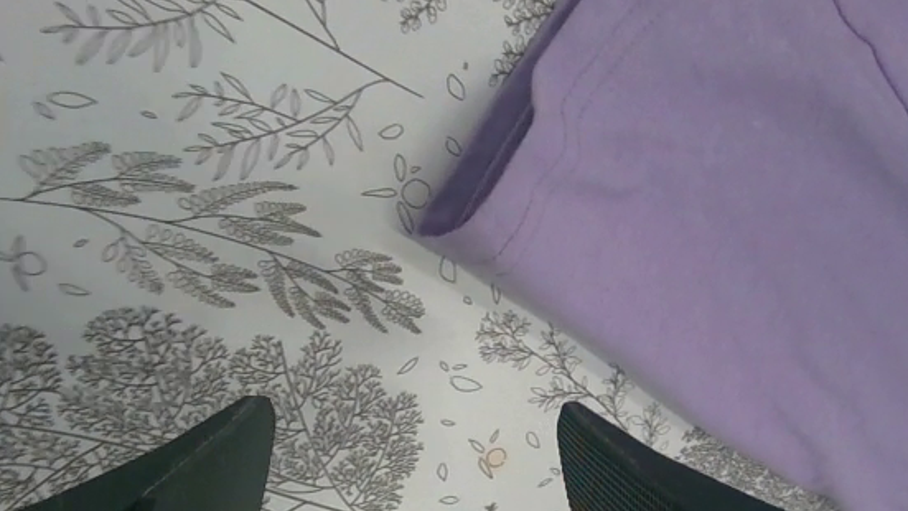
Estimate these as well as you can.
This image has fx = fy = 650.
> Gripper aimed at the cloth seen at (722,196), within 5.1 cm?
No
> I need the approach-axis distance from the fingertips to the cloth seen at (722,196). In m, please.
0.09 m
